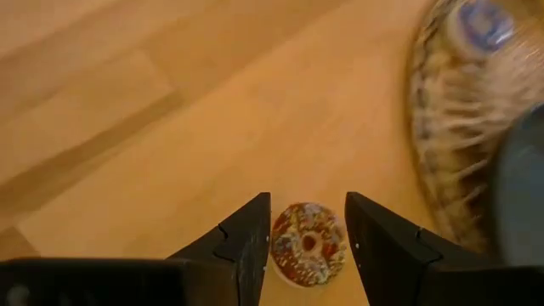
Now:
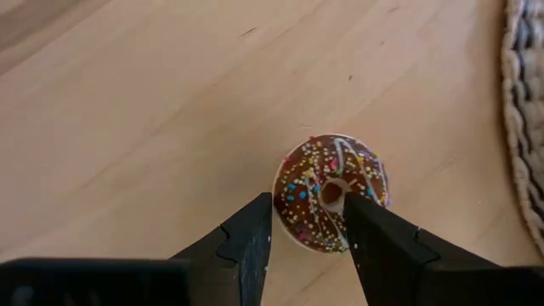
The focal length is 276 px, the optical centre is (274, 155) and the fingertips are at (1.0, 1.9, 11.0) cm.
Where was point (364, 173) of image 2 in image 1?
[328, 225]
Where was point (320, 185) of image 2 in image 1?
[299, 237]
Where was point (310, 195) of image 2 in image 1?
[293, 244]
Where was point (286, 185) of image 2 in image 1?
[276, 239]
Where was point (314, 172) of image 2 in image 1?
[294, 228]
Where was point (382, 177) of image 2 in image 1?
[339, 226]
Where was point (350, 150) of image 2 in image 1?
[317, 211]
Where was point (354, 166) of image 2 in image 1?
[320, 221]
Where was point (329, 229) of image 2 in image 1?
[310, 268]
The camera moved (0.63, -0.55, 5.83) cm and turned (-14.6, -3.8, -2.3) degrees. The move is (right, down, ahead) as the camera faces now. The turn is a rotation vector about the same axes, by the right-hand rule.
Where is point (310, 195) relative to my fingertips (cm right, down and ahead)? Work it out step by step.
Match in image 1: (293, 244)
Lens distortion: small
With the camera's turn undone = (293, 244) rotated by (14.6, 3.8, 2.3) degrees = (308, 172)
Shift in y = 172 − 195 = -23 px
Pixels from centre = 172 − 155 = 17 px
Depth = (focal length × move down − pixels from centre × move ahead) ÷ shift = (276 × (-0.55) − 17 × 5.83) ÷ (-23) = (-151.8 − 99.11) ÷ (-23) = -250.91 ÷ (-23) = 10.9 cm
Right of the camera = (x − centre x) × depth ÷ focal length = (310 − 274) × 10.9 ÷ 276 = 1.4 cm
Down from the camera = (y − centre y) × depth ÷ focal length = (195 − 155) × 10.9 ÷ 276 = 1.6 cm
From the fingertips = (right, down, depth) − fingertips = (1.4, 1.6, 10.9) − (1.0, 1.9, 11.0) = (0.4, -0.3, -0.1) cm
Between the fingers? yes
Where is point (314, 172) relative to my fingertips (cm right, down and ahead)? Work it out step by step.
Match in image 1: (294, 228)
Lens distortion: small
With the camera's turn undone = (294, 228) rotated by (14.6, 3.8, 2.3) degrees = (310, 157)
Shift in y = 157 − 172 = -15 px
Pixels from centre = 157 − 155 = 2 px
Depth = (focal length × move down − pixels from centre × move ahead) ÷ shift = (276 × (-0.55) − 2 × 5.83) ÷ (-15) = (-151.8 − 11.66) ÷ (-15) = -163.46 ÷ (-15) = 10.9 cm
Right of the camera = (x − centre x) × depth ÷ focal length = (314 − 274) × 10.9 ÷ 276 = 1.6 cm
Down from the camera = (y − centre y) × depth ÷ focal length = (172 − 155) × 10.9 ÷ 276 = 0.7 cm
From the fingertips = (right, down, depth) − fingertips = (1.6, 0.7, 10.9) − (1.0, 1.9, 11.0) = (0.6, -1.2, -0.1) cm
Between the fingers? maybe
